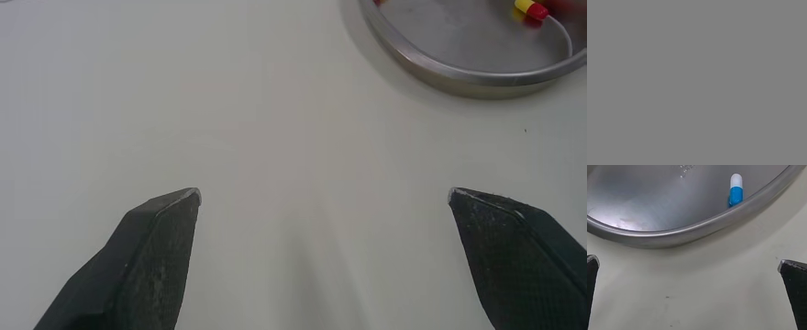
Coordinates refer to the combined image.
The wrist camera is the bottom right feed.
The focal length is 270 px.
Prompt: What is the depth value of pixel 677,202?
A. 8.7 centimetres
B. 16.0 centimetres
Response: B

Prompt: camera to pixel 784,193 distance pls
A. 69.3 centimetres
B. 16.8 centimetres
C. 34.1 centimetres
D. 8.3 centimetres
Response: B

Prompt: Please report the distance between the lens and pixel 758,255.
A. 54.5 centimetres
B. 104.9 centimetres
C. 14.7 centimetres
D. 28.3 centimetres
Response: C

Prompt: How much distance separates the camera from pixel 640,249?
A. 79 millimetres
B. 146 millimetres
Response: B

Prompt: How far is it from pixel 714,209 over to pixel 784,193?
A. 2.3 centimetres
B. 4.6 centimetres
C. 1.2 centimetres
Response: B

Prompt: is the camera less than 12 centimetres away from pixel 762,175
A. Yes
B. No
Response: B

